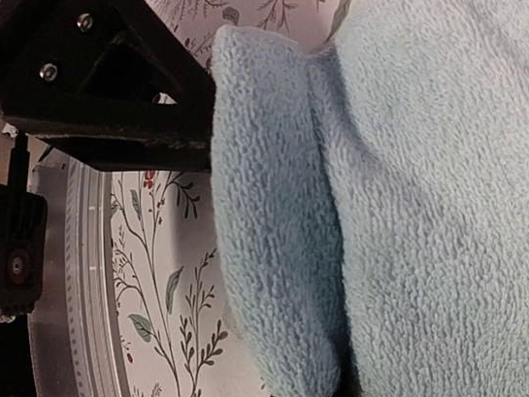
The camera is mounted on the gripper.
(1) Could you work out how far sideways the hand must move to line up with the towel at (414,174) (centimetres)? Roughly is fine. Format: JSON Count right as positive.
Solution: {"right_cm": 3}
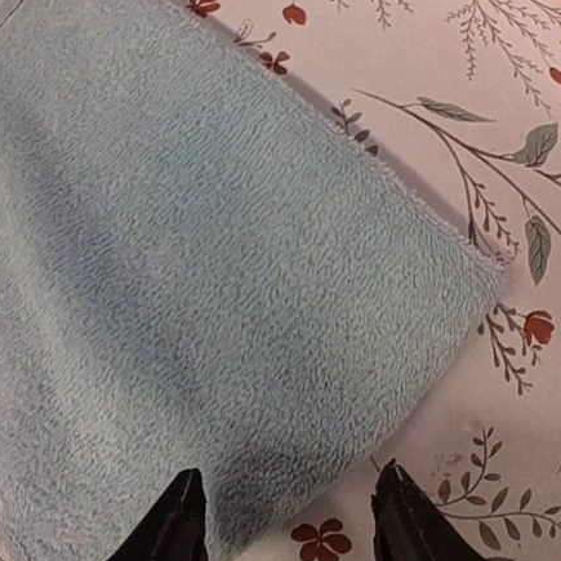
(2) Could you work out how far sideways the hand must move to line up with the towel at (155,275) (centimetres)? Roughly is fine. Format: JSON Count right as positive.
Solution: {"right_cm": -4}
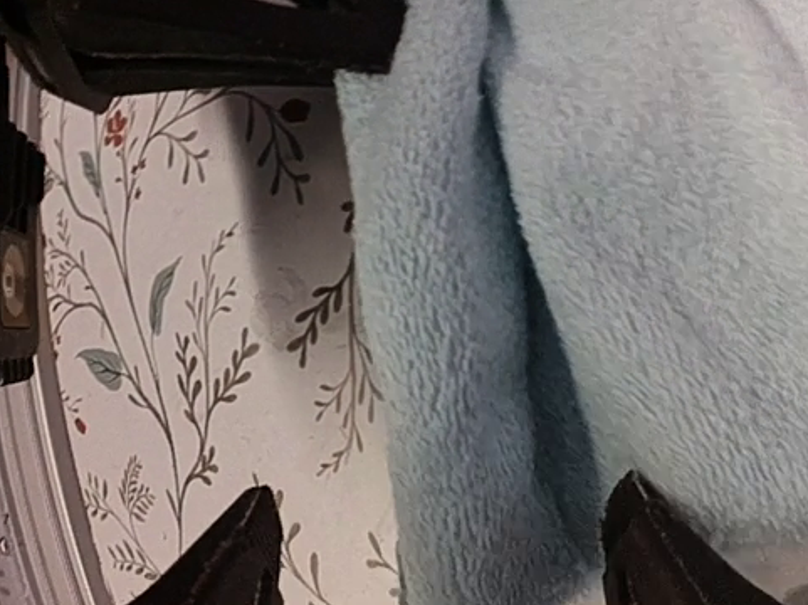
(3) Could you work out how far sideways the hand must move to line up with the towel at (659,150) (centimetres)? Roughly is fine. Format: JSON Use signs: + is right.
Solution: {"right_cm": 4}
